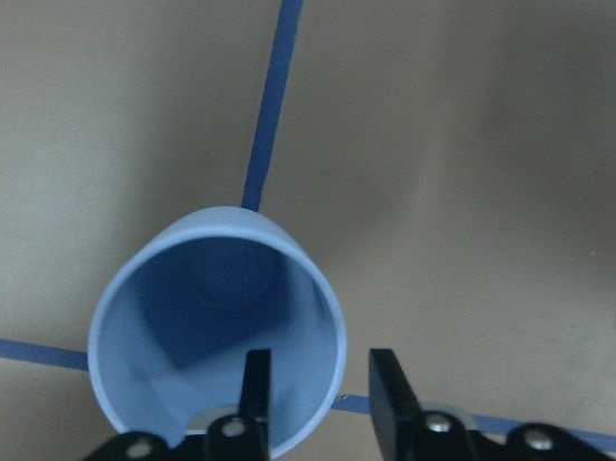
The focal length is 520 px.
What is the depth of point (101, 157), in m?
0.250
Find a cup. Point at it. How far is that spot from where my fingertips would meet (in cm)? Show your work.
Where the fingertips would meet: pixel (319, 381), depth ≈ 16.0 cm
Cup: pixel (224, 286), depth ≈ 25.9 cm
Forward = object depth - fingertip depth = 25.9 - 16.0 = 9.9 cm
Right of the fingertips ≈ -4.0 cm
Down from the fingertips ≈ -1.2 cm
Straight-line distance = √(forward² + right² + down²) = √(9.9² + (-4.0)² + (-1.2)²) = 10.7 cm
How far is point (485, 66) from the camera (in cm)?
25.3
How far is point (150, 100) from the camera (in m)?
0.247
